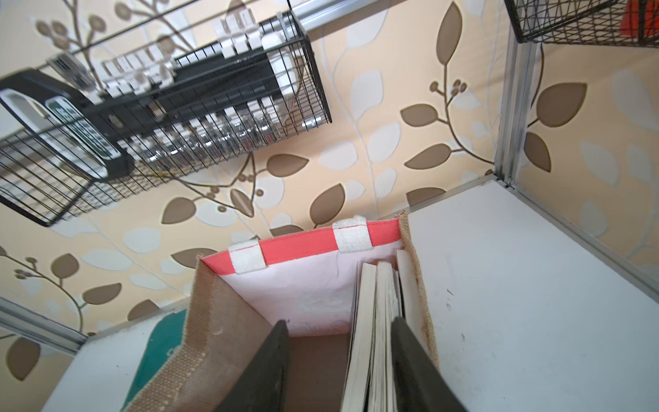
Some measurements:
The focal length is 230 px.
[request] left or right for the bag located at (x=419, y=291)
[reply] right
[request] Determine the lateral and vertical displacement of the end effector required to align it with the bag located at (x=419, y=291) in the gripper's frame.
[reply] right by 2.7 inches and down by 2.4 inches
